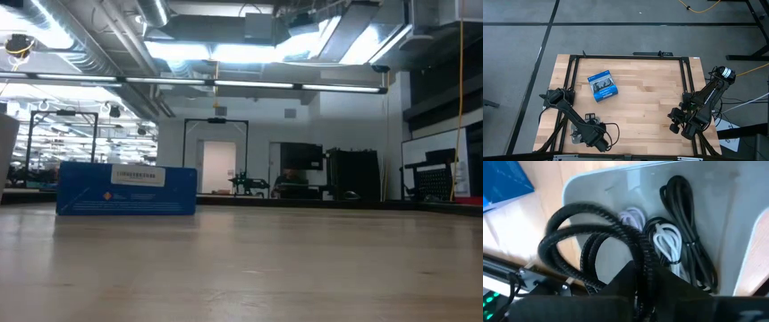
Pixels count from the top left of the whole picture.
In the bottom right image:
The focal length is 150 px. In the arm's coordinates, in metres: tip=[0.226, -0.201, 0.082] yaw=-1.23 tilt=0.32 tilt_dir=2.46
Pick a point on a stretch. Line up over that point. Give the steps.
Stretch: pixel (646, 266)
Going straight down, the gripper lands at: (654, 224)
Gap right in the image ~ 0.006 m, after correcting for the viewing angle (in raw pixels, the point is left of the landing spot)
Gap up in the image ~ 0.016 m, after correcting for the viewing angle (in raw pixels, the point is below the landing spot)
Image right, in the arm's axes = (cos(yaw), sin(yaw)) = (cos(-1.23), sin(-1.23)) = (0.334, -0.942)
Image up, in the arm's axes = (-sin(yaw), cos(yaw)) = (0.942, 0.334)
Move = gap right * image right + gap up * image up = 0.006 * (0.334, -0.942) + 0.016 * (0.942, 0.334) = (0.017, 0.000) m
Goal = tip + move = (0.226, -0.201) + (0.017, 0.000) = (0.243, -0.201) m
Distance to move = sqrt(0.017**2 + 0.000**2) = 0.017 m
Lined up already (within 0.02 m)? 0.017 < 0.02, so yes
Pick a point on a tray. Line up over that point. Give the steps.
Tray: pixel (733, 214)
Going straight down, the gripper lands at: (654, 224)
Gap right in the image ~ 0.085 m
Gap up in the image ~ 0.019 m
Image right, in the arm's axes = (cos(yaw), sin(yaw)) = (cos(-1.23), sin(-1.23)) = (0.334, -0.942)
Image up, in the arm's axes = (-sin(yaw), cos(yaw)) = (0.942, 0.334)
Move = gap right * image right + gap up * image up = 0.085 * (0.334, -0.942) + 0.019 * (0.942, 0.334) = (0.046, -0.074) m
Goal = tip + move = (0.226, -0.201) + (0.046, -0.074) = (0.272, -0.275) m
Distance to move = sqrt(0.046**2 + (-0.074)**2) = 0.087 m
Lined up already (within 0.02 m)? 0.087 >= 0.02, so no
